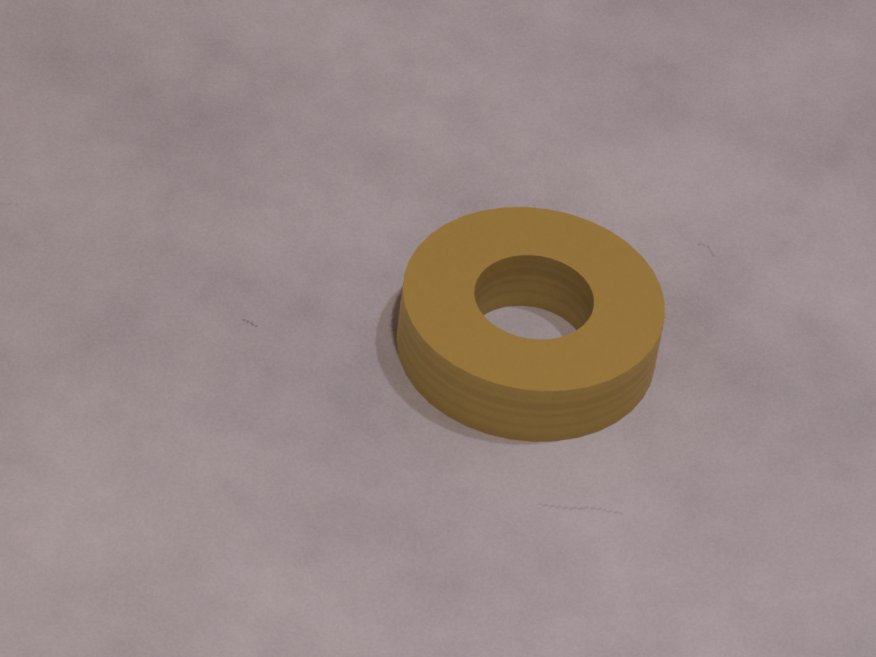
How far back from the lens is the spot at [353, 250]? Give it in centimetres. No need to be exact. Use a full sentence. The estimated depth of the spot at [353, 250] from the camera is 103 centimetres.
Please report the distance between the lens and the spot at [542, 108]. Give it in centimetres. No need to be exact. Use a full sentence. Relative to the camera, the spot at [542, 108] sits at a depth of 108 centimetres.
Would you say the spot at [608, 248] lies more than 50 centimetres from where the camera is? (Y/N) Y.
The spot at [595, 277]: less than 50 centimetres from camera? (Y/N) N.
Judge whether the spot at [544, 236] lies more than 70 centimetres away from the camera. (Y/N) Y.
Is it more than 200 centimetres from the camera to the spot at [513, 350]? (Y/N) N.
